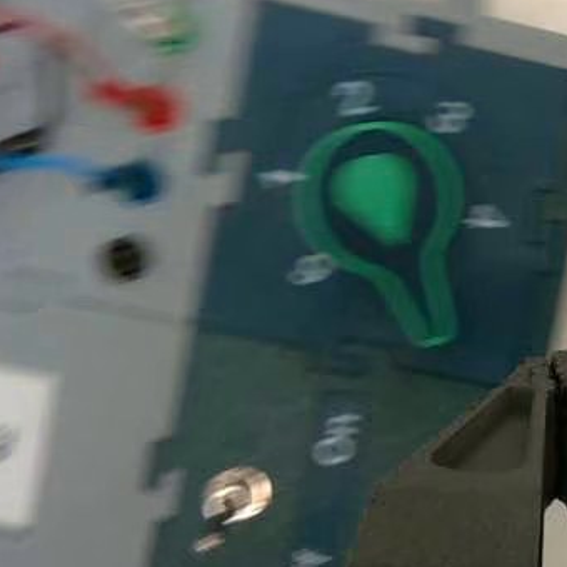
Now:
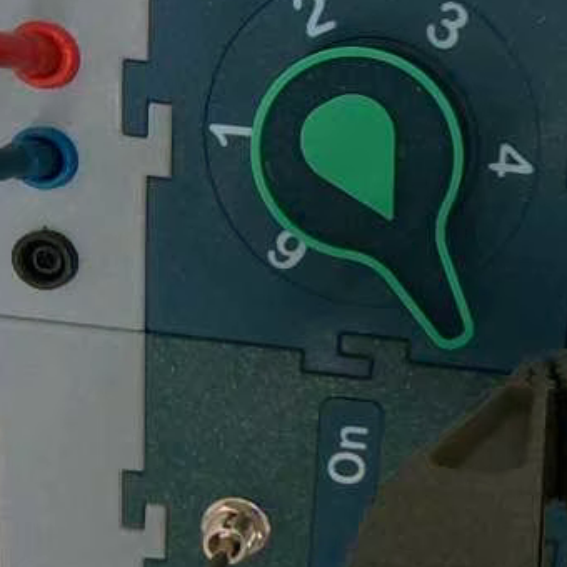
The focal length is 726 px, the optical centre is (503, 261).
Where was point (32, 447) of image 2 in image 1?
[82, 412]
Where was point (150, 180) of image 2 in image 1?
[222, 207]
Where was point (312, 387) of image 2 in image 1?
[315, 380]
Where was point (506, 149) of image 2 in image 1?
[477, 209]
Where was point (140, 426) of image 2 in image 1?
[173, 401]
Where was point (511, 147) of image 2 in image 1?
[482, 207]
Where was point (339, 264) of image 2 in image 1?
[349, 282]
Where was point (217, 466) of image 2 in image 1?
[231, 440]
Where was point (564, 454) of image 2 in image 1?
on the gripper
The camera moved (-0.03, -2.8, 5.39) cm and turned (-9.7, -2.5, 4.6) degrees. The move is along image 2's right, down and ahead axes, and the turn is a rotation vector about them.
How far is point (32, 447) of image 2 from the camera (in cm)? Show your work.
Same point in image 1: (82, 412)
Lens distortion: too large to triangulate
Depth by eye ≈ 17.6 cm
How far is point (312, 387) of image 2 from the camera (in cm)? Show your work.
Same point in image 1: (315, 380)
Lens distortion: small
Without the rotation = (315, 380) rotated by (9.7, 2.5, -4.6) degrees = (356, 269)
Shift in y = 269 − 387 = -118 px
Pixels from centre = 269 − 261 = 8 px
Depth = (focal length × move down − pixels from centre × move ahead) / shift = (726 × (-2.8) − 8 × 5.39) / (-118) = (-2032.8 − 43.12) / (-118) = -2075.92 / (-118) = 17.6 cm
